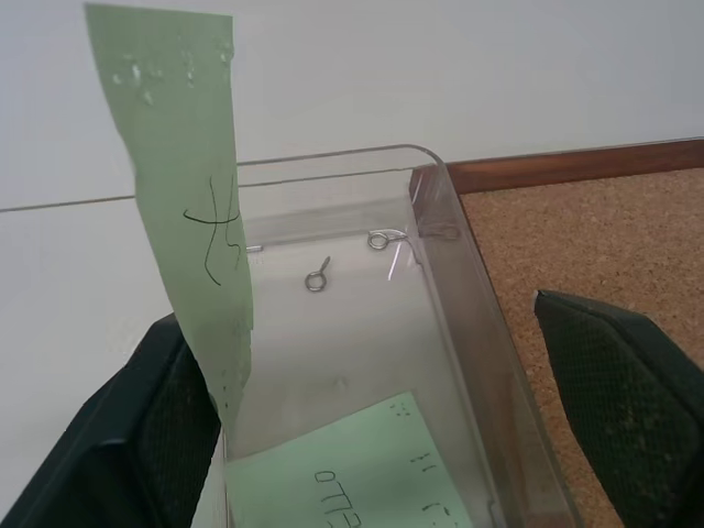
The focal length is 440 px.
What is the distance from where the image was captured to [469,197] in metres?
0.21

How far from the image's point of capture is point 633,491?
0.219 ft

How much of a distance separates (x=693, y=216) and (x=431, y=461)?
0.578ft

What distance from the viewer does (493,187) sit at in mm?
214

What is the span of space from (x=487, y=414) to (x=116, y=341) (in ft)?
0.50

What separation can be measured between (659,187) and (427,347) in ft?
0.50

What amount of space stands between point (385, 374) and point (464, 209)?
0.287ft

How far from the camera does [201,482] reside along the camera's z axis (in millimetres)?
74

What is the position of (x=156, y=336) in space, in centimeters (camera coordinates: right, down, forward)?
(-3.2, 1.1, 7.2)

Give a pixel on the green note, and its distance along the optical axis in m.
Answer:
(187, 209), 0.068 m

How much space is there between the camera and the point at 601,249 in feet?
0.65

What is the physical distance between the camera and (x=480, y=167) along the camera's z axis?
0.719ft

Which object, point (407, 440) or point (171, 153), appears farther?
point (407, 440)

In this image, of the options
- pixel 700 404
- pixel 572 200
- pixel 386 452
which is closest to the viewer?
pixel 700 404

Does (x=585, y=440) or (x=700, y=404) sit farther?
(x=585, y=440)

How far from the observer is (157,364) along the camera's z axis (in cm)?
6.6

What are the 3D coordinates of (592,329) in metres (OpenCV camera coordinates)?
(0.043, 0.011, 0.076)

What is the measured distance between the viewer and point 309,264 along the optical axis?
20.0 cm
